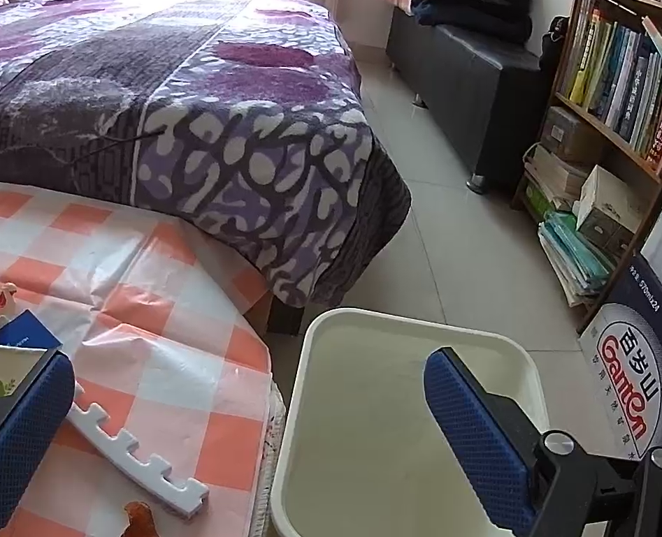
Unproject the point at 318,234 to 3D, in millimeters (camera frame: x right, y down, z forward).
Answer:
(-14, -38, 484)

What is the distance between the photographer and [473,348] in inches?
15.79

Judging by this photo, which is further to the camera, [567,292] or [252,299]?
[567,292]

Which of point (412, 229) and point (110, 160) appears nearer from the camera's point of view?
point (110, 160)

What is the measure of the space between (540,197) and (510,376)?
2.629ft

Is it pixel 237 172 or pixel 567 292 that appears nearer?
pixel 237 172

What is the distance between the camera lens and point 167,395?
0.951 ft

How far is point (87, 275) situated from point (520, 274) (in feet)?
2.955

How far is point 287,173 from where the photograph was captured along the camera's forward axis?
475 millimetres

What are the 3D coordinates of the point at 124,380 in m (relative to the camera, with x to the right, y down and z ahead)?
(-0.150, 0.086, 0.287)

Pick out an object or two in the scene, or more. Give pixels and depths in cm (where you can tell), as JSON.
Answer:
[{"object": "dark bench", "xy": [461, 86], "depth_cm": 122.1}, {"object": "wooden bookshelf", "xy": [651, 45]}, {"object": "bed", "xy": [84, 107], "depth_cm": 44.8}]

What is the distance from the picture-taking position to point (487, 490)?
82 mm

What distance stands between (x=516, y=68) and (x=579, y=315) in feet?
2.020

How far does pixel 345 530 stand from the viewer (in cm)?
43.9

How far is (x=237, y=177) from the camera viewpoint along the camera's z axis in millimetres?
474

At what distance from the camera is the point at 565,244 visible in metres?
0.841

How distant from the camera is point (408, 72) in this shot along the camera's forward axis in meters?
1.817

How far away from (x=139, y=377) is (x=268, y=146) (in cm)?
29.6
